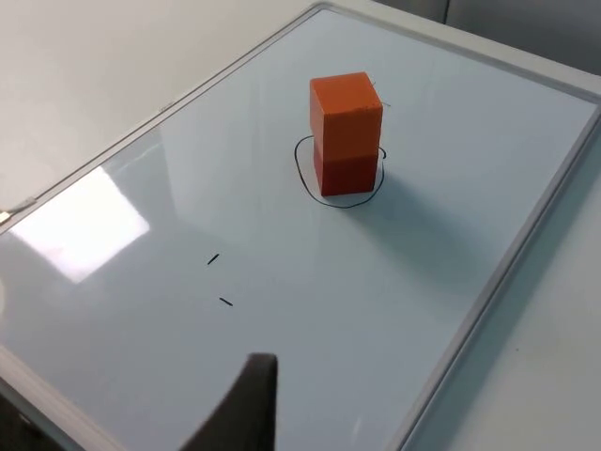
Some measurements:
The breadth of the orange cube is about 2 inches.
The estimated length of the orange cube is 4 inches.
